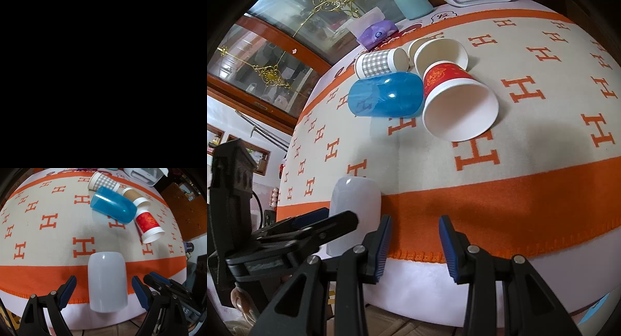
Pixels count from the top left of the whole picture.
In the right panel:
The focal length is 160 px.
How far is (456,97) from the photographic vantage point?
0.409 ft

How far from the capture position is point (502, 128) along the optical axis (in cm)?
14.3

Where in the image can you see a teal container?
(414, 7)

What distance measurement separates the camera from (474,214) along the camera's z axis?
0.14 m

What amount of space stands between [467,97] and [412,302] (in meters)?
0.22

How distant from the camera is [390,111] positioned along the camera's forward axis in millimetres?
191

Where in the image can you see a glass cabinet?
(271, 64)

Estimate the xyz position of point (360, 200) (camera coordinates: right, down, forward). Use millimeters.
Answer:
(-55, 22, 152)

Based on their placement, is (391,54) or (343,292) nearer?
(343,292)

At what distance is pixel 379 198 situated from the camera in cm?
17.1

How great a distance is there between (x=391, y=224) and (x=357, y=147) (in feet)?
0.58

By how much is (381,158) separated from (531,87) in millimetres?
225

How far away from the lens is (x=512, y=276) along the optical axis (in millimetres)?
53

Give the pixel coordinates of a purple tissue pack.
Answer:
[377,33]

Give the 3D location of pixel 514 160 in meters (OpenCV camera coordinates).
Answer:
(0.096, -0.016, 0.130)

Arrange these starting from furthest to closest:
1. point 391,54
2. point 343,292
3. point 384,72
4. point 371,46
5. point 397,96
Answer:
point 371,46 → point 384,72 → point 391,54 → point 397,96 → point 343,292

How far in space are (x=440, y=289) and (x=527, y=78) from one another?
0.897 feet

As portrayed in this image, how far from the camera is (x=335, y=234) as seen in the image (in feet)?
0.36

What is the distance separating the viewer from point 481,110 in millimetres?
134

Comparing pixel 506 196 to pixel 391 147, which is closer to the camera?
pixel 506 196
